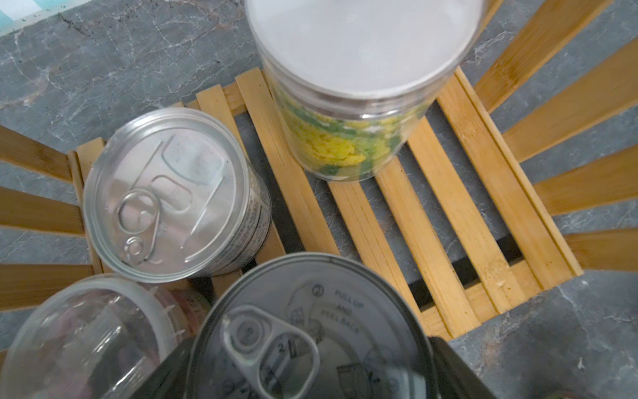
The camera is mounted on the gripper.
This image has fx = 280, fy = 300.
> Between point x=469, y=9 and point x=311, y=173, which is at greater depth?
Point x=311, y=173
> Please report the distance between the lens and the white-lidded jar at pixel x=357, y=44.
Approx. 9.4 cm
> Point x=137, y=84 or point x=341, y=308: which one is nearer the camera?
Point x=341, y=308
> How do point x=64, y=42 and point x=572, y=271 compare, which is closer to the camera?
Point x=572, y=271
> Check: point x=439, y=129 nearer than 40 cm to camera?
Yes
